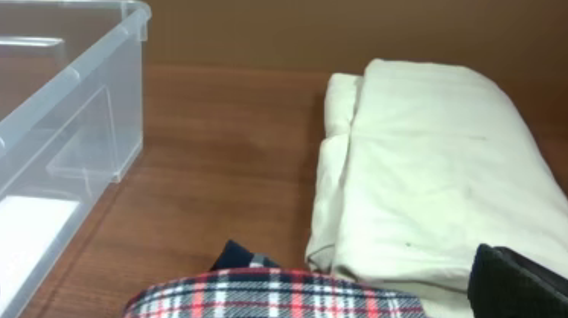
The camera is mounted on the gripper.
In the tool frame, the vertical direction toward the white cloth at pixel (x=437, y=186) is down.
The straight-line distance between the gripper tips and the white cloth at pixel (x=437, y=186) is 29.2cm.
